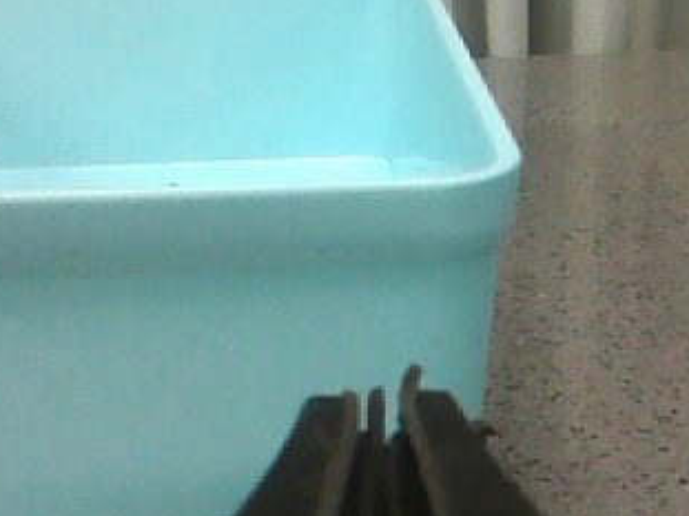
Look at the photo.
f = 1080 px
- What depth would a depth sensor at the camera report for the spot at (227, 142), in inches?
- roughly 19.4 inches
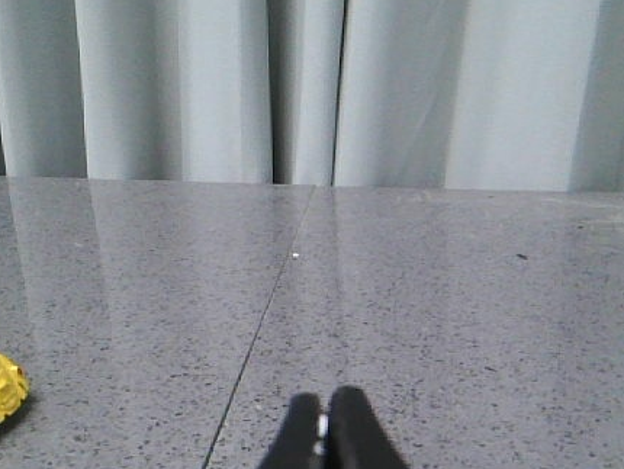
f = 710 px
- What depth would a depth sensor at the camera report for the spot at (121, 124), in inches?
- roughly 28.8 inches
